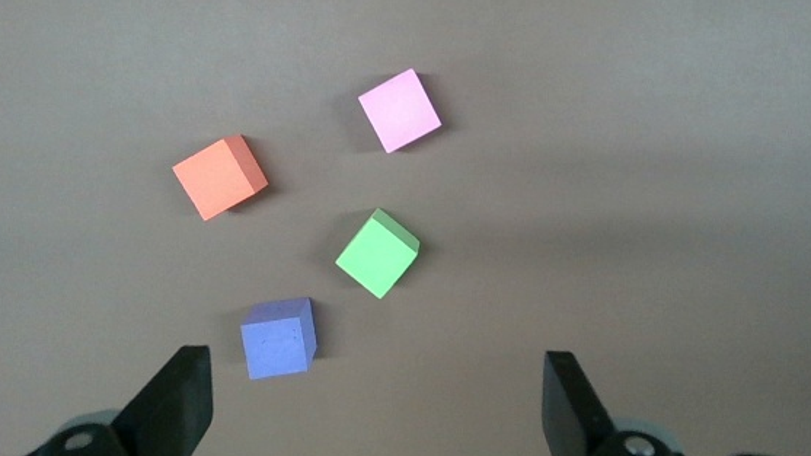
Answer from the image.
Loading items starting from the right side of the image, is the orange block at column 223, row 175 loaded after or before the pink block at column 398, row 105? After
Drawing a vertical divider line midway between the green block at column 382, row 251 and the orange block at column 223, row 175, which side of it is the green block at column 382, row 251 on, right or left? Right
